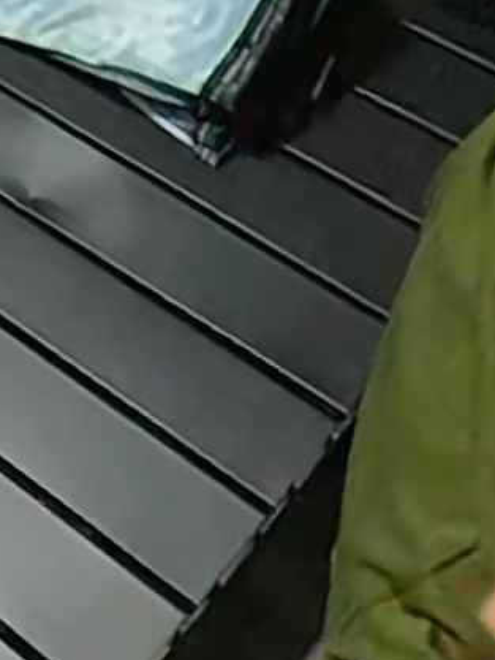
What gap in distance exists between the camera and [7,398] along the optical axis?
49.8 centimetres

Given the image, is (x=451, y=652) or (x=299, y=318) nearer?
(x=451, y=652)

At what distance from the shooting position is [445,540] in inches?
16.04

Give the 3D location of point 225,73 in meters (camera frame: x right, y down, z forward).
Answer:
(-0.012, -0.132, 0.551)

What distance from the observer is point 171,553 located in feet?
1.530

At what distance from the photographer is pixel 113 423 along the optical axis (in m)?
0.494

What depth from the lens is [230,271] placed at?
0.539 meters

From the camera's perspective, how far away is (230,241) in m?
0.548

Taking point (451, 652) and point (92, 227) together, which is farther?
point (92, 227)

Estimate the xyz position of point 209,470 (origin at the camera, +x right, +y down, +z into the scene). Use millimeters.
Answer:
(-18, 66, 486)

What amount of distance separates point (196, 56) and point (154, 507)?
243mm

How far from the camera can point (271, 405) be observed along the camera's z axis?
504 mm

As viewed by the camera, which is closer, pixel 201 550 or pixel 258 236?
pixel 201 550

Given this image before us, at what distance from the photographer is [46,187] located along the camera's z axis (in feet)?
1.843

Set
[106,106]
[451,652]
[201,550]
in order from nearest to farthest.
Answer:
1. [451,652]
2. [201,550]
3. [106,106]

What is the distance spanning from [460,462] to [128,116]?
11.38 inches

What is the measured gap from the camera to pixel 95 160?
575 millimetres

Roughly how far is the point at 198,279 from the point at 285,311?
0.047 meters

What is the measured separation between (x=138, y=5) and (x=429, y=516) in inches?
13.32

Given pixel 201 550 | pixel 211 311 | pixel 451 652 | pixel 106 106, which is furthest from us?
pixel 106 106

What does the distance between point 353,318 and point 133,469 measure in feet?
0.442

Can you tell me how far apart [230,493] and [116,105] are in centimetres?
23.7

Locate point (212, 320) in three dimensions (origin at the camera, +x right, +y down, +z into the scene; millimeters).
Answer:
(-18, -4, 526)
